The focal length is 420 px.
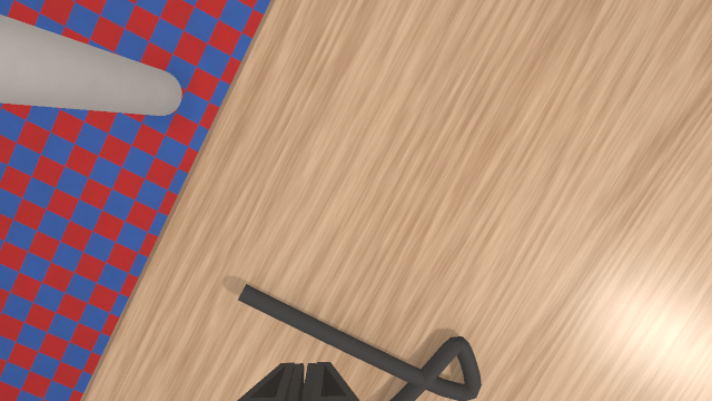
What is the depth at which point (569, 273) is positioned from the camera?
16.2 cm

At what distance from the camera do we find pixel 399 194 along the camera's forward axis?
154mm

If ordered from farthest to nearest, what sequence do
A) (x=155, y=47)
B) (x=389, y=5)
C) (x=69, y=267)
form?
(x=69, y=267) > (x=155, y=47) > (x=389, y=5)

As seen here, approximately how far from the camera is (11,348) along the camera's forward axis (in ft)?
3.030

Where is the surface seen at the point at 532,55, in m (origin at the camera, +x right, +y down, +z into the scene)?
(0.062, -0.051, 0.148)

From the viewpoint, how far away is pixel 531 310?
16.4cm

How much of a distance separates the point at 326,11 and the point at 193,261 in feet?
0.327

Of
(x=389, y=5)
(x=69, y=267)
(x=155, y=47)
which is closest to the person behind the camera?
(x=389, y=5)

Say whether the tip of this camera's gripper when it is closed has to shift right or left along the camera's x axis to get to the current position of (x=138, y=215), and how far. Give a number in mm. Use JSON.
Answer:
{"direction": "left", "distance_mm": 444}

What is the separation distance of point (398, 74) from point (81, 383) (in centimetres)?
110.8

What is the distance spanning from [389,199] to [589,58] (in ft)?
0.281

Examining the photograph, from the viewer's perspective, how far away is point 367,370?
0.541 ft

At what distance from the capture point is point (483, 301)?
0.163 metres

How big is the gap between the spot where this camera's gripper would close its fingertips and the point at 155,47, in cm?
89.8

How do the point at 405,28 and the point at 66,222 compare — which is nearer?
the point at 405,28

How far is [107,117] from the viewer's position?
0.854m

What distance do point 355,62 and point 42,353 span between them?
3.635 ft

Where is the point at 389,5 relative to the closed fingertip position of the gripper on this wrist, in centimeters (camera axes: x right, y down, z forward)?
(2.3, -10.8, 4.3)

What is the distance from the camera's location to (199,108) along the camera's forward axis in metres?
0.859

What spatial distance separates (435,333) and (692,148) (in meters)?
0.117

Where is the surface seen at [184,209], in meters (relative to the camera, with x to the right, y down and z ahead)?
(-0.061, 0.003, 0.152)

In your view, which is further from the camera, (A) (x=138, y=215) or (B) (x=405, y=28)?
(A) (x=138, y=215)

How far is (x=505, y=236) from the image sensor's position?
159mm

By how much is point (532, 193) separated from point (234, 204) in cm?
10.9

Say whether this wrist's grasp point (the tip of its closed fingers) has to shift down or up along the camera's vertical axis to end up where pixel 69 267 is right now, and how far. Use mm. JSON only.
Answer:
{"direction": "down", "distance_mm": 101}

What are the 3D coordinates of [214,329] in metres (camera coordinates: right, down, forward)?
(-0.053, 0.048, 0.159)

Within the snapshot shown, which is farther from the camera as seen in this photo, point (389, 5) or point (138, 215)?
point (138, 215)
